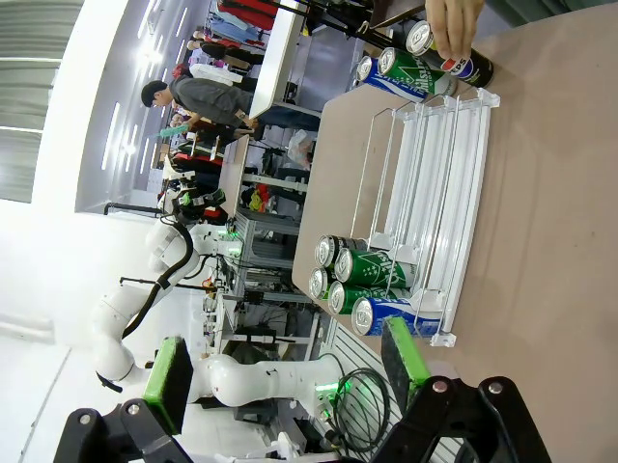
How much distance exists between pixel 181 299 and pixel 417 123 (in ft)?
10.830

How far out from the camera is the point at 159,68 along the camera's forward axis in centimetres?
456.0

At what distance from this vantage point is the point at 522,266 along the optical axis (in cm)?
38.5

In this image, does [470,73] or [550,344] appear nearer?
[550,344]

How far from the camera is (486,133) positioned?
0.456 m

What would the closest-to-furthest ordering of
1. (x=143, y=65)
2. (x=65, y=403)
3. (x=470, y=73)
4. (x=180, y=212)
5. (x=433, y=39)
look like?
(x=433, y=39), (x=470, y=73), (x=180, y=212), (x=65, y=403), (x=143, y=65)

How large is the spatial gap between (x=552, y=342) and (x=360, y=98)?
72.1 centimetres

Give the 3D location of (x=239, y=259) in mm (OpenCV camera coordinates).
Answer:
(-510, 153, 2555)

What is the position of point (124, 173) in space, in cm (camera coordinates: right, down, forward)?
(-262.9, -93.7, 447.0)

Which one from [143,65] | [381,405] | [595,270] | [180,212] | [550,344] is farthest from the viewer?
[143,65]

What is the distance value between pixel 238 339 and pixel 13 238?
3045mm

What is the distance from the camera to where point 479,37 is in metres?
1.512

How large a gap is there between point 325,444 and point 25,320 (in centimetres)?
418.4

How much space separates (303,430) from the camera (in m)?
1.103

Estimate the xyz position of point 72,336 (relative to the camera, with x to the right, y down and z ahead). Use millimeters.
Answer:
(-2849, 1170, 3463)

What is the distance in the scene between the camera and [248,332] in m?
2.807

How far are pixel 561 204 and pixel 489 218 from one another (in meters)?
0.118

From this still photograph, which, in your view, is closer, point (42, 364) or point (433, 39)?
point (433, 39)

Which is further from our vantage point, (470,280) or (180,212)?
(180,212)

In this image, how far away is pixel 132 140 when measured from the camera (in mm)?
4474

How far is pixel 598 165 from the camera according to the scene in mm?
293

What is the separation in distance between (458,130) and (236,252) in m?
2.308

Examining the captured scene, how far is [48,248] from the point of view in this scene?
3269mm
